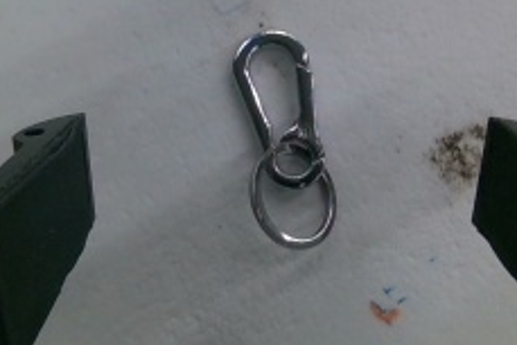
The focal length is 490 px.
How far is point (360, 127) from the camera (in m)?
0.152
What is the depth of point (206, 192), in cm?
14.7
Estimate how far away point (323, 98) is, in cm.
15.3
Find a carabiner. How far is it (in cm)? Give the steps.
Location: (303, 140)
Opposite edges: (260, 32), (310, 184)
Size in the image = √((310 − 260)² + (184 − 32)²) = 160 px
Actual size ≈ 4.9 cm
Depth = focal length × actual size / size in the image = 490 × 4.9 / 160 = 15.0 cm
